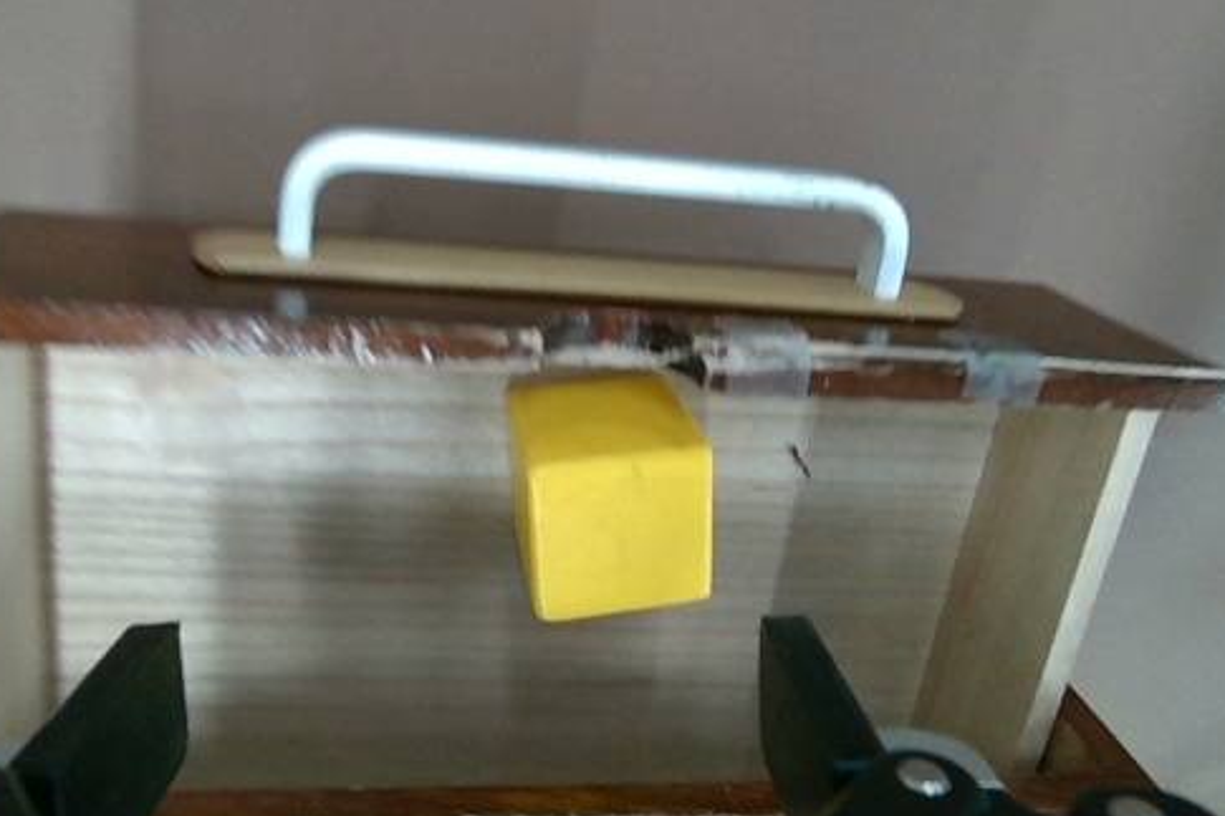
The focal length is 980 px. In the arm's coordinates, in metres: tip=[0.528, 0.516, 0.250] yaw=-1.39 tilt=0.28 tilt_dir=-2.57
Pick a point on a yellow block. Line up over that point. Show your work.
Yellow block: pixel (612, 453)
Going straight down, the gripper lands at: (434, 206)
Error right in the image ≈ 0.039 m
Error up in the image ≈ -0.015 m
Image right, in the arm's axes = (cos(yaw), sin(yaw)) = (cos(-1.39), sin(-1.39)) = (0.180, -0.984)
Image up, in the arm's axes = (-sin(yaw), cos(yaw)) = (0.984, 0.180)
Move = error right × image right + error up × image up = 0.039 × (0.180, -0.984) + (-0.015) × (0.984, 0.180) = (-0.008, -0.041) m
Goal = tip + move = (0.528, 0.516) + (-0.008, -0.041) = (0.520, 0.475) m
Length of the move = √((-0.008)² + (-0.041)²) = 0.042 m
Lined up to begin with (within 0.02 m)? 0.042 ≥ 0.02, so no
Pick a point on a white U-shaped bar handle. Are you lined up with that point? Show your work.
White U-shaped bar handle: pixel (354, 150)
Going straight down, the gripper lands at: (434, 206)
Error right in the image ≈ -0.020 m
Error up in the image ≈ 0.059 m
Image right, in the arm's axes = (cos(yaw), sin(yaw)) = (cos(-1.39), sin(-1.39)) = (0.180, -0.984)
Image up, in the arm's axes = (-sin(yaw), cos(yaw)) = (0.984, 0.180)
Move = error right × image right + error up × image up = -0.020 × (0.180, -0.984) + 0.059 × (0.984, 0.180) = (0.054, 0.030) m
Goal = tip + move = (0.528, 0.516) + (0.054, 0.030) = (0.582, 0.546) m
Length of the move = √(0.054² + 0.030²) = 0.062 m
Lined up (within 0.02 m)? 0.062 ≥ 0.02, so no
